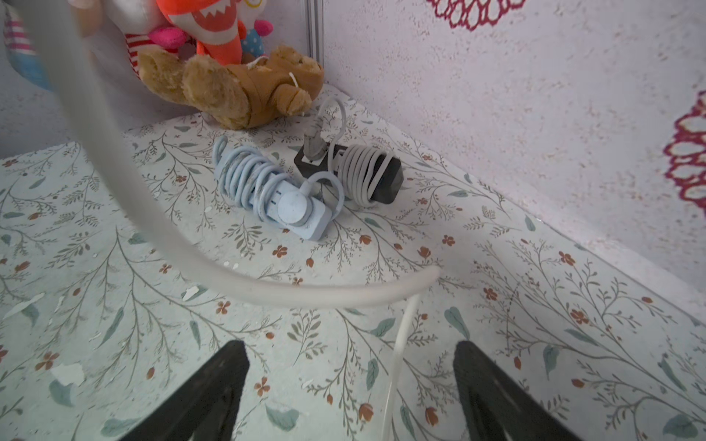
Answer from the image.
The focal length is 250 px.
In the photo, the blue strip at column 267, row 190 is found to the left of the gripper.
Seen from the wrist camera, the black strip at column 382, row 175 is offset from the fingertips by 4 cm right.
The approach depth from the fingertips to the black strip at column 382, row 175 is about 23 cm.
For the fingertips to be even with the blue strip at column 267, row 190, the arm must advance 21 cm.
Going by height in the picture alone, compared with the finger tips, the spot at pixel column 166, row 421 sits lower.
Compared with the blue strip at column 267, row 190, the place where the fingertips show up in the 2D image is lower.
